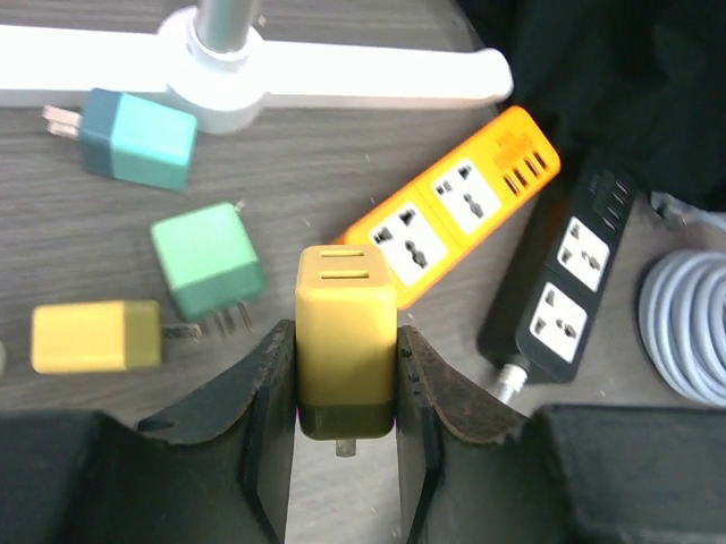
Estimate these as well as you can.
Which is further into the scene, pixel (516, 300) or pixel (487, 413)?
pixel (516, 300)
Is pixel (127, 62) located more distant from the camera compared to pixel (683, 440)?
yes
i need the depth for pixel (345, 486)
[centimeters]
~24.7 cm
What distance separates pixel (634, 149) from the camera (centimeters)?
~32.3 cm
